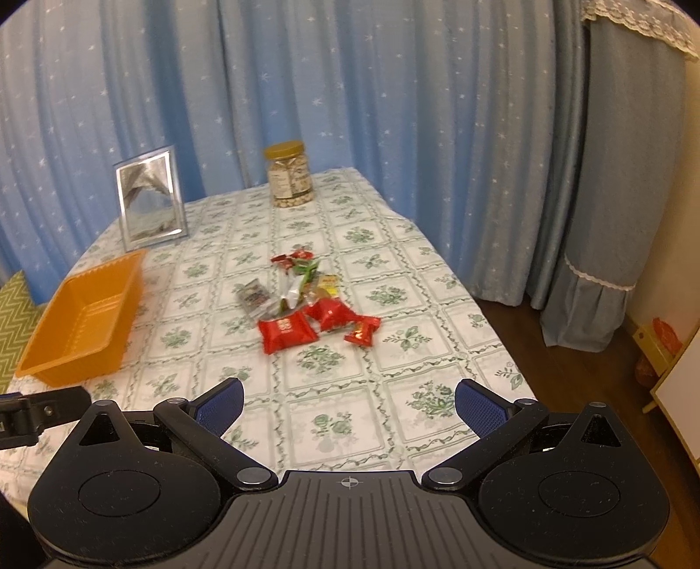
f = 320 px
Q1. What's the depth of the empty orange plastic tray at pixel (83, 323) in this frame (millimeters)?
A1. 463 millimeters

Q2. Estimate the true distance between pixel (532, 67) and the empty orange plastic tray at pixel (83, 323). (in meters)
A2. 1.501 meters

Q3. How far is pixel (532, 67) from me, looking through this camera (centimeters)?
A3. 81.2 centimeters

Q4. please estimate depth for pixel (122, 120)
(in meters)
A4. 0.705 meters

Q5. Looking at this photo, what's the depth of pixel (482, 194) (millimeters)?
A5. 1182 millimeters

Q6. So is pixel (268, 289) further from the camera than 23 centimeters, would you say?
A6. yep

